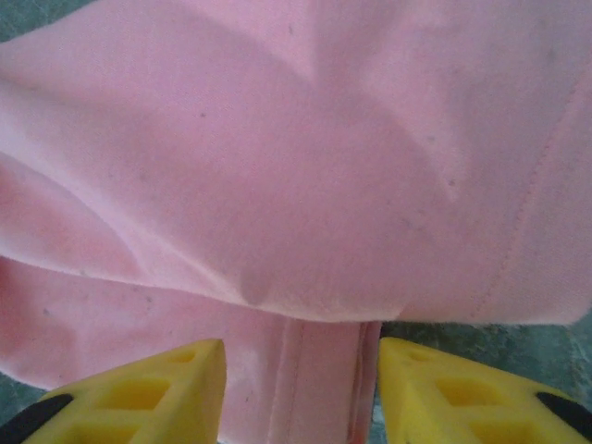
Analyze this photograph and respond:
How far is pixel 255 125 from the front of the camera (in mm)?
108

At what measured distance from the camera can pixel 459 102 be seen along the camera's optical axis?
95mm

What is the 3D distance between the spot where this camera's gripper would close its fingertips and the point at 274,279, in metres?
0.021

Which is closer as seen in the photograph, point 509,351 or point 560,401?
point 560,401

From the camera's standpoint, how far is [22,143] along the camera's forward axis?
11.7 cm

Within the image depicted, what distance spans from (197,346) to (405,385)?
4.7 centimetres

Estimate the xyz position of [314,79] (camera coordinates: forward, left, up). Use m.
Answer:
(0.104, -0.004, 0.040)

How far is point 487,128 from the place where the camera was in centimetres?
9.4

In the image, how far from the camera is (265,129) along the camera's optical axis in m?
0.107

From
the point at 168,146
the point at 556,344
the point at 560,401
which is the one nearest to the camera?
the point at 560,401

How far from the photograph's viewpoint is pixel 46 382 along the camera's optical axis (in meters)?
0.137

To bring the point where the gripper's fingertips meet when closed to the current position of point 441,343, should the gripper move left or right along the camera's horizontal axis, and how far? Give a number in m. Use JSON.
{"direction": "right", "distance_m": 0.039}

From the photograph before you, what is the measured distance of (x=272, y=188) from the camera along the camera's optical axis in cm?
10.6

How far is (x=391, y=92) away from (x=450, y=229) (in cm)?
4.1

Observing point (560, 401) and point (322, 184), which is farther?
point (322, 184)

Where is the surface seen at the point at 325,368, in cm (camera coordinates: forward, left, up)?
(10.7, -0.8, -4.4)

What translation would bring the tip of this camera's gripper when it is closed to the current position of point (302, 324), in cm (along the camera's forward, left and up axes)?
(1.9, 0.0, 0.2)

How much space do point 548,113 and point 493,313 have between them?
5.2cm

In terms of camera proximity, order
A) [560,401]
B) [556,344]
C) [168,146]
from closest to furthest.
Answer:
1. [560,401]
2. [556,344]
3. [168,146]

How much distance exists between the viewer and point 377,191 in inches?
3.96

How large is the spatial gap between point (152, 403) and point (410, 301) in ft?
0.215

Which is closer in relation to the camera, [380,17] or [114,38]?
[380,17]

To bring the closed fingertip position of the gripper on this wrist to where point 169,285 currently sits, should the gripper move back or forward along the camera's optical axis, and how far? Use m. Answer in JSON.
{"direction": "forward", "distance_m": 0.022}

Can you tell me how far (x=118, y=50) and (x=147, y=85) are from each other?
17 mm

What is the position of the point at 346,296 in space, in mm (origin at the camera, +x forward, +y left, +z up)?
(97, -13, -21)

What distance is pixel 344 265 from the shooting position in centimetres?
9.9

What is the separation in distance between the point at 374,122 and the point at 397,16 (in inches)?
1.13
